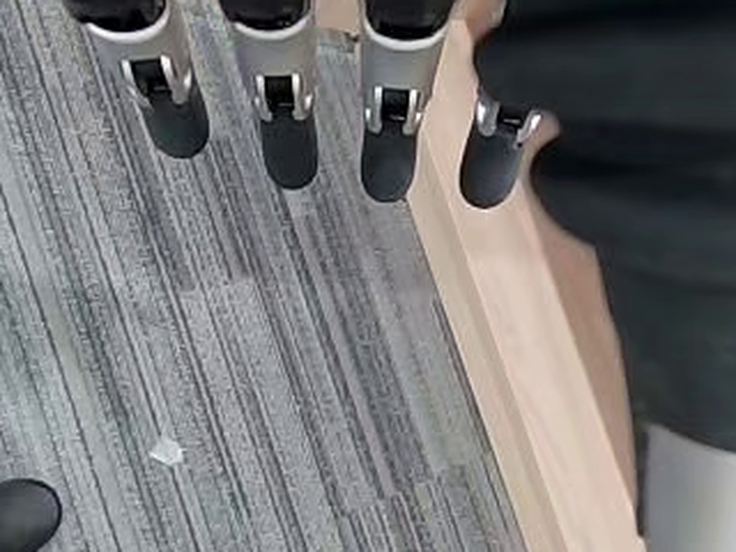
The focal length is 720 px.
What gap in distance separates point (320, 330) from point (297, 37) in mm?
580

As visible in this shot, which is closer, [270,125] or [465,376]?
[270,125]

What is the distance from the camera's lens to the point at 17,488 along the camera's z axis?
1.791 ft

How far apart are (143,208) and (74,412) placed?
0.647 feet

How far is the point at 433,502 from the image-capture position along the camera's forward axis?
72.5 centimetres

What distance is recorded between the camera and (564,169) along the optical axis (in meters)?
0.065

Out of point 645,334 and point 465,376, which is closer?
point 645,334

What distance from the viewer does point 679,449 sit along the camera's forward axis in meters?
0.066

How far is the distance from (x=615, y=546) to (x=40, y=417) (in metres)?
0.573

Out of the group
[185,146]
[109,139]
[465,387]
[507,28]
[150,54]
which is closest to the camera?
[507,28]

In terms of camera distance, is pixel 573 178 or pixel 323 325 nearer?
pixel 573 178

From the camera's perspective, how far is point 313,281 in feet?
2.395

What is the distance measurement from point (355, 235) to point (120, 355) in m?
0.274

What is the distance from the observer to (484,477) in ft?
2.503

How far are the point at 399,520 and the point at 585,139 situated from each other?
2.264ft

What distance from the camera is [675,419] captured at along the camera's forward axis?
6.5 centimetres

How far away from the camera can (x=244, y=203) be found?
2.354ft

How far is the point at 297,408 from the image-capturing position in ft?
2.244

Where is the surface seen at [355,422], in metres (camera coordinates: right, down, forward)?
(-0.012, 0.146, 0.709)

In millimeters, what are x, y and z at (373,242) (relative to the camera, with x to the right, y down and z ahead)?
(6, -35, 777)

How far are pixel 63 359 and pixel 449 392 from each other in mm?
391

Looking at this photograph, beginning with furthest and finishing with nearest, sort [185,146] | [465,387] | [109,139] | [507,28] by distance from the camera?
1. [465,387]
2. [109,139]
3. [185,146]
4. [507,28]

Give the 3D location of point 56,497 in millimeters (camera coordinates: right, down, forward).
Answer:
(-253, 179, 559)
